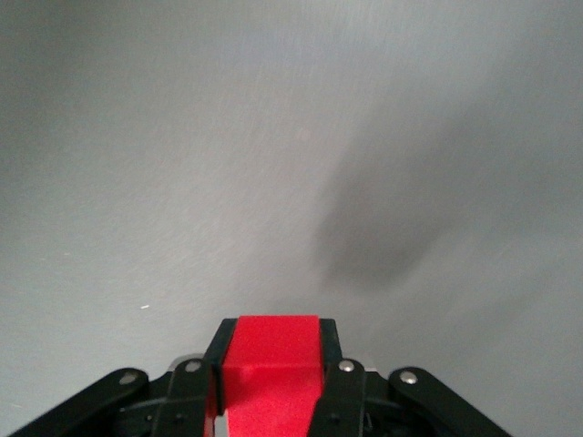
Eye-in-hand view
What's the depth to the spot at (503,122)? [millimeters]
About 186 mm.
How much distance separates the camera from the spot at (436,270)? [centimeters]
Depth: 21 cm.
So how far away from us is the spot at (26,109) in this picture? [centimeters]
The camera is 22 cm from the spot at (26,109).
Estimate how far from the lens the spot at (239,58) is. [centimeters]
I'd say 20 cm.
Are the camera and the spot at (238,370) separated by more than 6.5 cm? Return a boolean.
true
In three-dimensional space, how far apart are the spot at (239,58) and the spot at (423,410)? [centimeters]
Looks like 19 cm.
